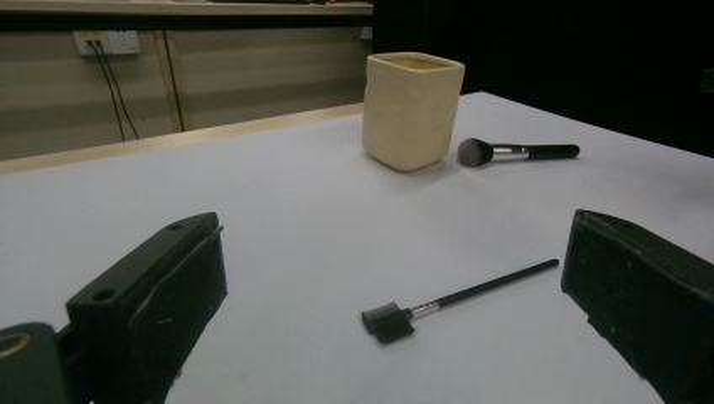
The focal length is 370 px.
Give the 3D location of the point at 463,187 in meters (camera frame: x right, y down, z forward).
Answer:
(0.109, -0.015, 0.375)

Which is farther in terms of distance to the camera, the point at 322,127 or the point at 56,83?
the point at 56,83

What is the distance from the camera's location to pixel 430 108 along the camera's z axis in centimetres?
35.8

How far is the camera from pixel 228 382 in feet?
0.602

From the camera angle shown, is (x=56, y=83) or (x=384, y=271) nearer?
(x=384, y=271)

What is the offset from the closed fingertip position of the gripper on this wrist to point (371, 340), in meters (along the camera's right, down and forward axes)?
(-0.002, 0.072, 0.096)

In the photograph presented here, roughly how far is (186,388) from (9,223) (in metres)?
0.223

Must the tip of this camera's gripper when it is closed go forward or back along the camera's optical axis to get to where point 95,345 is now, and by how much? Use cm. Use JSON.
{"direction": "back", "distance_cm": 5.6}

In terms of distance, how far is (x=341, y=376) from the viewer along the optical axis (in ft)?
0.624

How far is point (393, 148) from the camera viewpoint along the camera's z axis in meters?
0.381

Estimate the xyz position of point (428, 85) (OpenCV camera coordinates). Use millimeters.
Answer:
(67, -110, 343)

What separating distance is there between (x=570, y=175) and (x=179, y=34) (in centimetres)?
137.8

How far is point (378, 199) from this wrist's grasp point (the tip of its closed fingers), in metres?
0.233

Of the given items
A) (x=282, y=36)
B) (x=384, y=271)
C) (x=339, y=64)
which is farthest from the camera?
(x=339, y=64)

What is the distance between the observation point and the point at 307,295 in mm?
237

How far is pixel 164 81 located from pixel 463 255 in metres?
1.402

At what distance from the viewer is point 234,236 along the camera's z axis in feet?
0.935

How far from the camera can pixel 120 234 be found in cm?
27.7

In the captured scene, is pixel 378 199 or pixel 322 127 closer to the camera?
pixel 378 199

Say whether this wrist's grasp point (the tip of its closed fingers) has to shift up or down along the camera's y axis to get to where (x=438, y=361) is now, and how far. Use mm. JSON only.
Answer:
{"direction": "down", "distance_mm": 80}

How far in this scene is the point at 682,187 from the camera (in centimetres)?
40.5

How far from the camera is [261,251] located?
271mm

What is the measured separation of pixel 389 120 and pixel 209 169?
0.192 meters

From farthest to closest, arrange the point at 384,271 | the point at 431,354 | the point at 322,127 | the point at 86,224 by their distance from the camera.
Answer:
1. the point at 322,127
2. the point at 86,224
3. the point at 384,271
4. the point at 431,354

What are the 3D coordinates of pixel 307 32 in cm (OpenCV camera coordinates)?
(-22.1, -74.7, 160.2)

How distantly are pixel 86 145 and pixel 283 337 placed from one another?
1406 mm

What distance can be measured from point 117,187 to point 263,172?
0.435 feet
